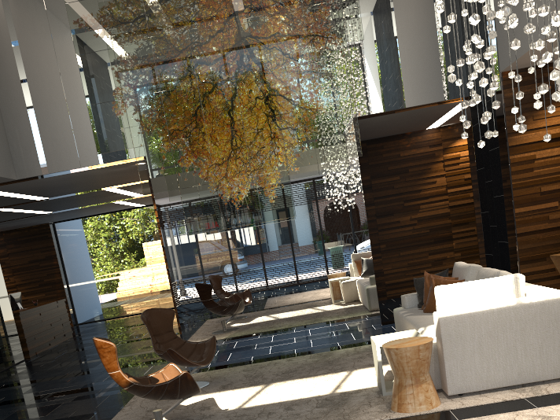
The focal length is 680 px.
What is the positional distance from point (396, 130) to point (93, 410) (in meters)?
7.04

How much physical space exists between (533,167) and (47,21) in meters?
6.39

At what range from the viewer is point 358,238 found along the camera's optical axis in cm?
949

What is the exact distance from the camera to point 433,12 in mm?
9566

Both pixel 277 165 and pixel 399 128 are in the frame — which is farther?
pixel 399 128

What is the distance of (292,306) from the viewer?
9.48 metres

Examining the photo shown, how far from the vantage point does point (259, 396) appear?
20.7 feet

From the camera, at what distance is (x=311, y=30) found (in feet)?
28.4

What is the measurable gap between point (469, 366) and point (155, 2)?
19.0 ft

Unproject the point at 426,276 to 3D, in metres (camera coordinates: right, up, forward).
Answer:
(1.59, -0.71, 7.39)

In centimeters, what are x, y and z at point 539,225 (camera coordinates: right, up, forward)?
(302, -19, 810)

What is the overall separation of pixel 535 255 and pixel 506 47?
2.27 meters

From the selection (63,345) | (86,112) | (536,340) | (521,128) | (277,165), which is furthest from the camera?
(63,345)

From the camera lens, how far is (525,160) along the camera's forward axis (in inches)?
319

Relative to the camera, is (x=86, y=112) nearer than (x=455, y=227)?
Yes

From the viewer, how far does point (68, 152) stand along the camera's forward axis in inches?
378

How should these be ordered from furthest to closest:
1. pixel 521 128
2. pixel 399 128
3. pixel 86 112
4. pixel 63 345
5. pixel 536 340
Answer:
pixel 63 345
pixel 399 128
pixel 86 112
pixel 536 340
pixel 521 128

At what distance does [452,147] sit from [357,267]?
3.97 m

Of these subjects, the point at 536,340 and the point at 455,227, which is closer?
the point at 536,340

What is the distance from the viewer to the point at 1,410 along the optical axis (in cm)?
787

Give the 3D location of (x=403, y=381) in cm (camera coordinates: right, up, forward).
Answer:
(94, -128, 503)

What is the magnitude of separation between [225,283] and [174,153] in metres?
1.94

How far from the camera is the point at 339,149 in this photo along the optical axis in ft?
28.3
